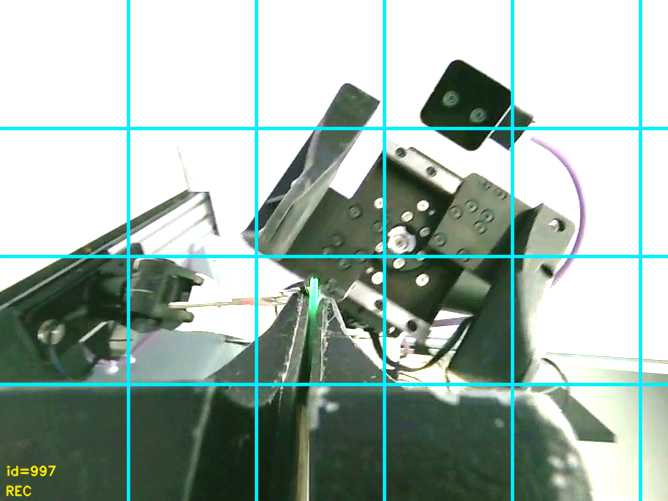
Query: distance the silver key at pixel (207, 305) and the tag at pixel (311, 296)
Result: 39.5 cm
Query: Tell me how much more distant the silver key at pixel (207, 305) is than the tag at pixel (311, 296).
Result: 36.4 cm
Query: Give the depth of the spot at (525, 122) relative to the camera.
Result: 24.6 cm
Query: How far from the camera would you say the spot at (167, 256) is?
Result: 69.8 cm
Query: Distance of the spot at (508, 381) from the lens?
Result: 14.5 cm
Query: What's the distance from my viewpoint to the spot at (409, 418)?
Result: 3.2 cm
